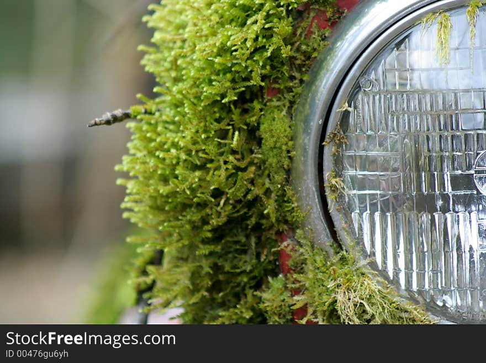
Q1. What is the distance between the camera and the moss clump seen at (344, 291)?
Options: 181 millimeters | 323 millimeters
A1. 323 millimeters

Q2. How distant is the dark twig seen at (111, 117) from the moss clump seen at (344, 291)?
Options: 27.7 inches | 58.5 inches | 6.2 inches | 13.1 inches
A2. 6.2 inches

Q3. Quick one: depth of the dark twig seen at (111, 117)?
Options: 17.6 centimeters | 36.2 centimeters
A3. 36.2 centimeters

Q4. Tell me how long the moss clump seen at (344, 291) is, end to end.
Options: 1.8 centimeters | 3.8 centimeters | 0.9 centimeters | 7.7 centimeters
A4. 7.7 centimeters

